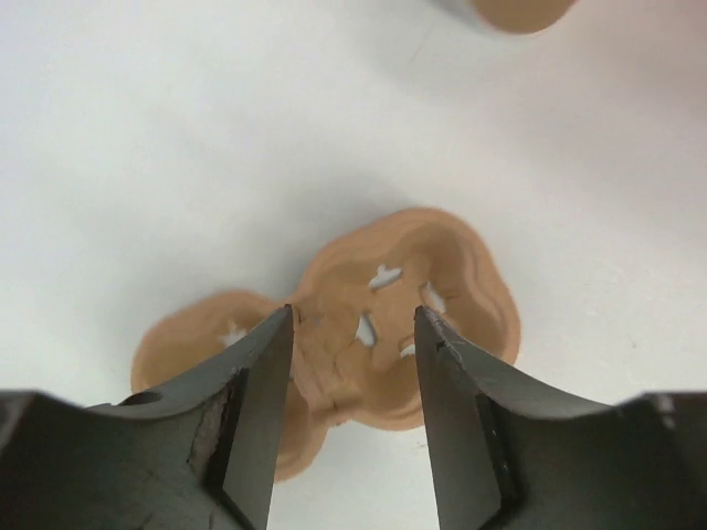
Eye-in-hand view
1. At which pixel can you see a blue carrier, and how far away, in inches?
I don't see the blue carrier anywhere in the frame.
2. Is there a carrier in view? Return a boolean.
True
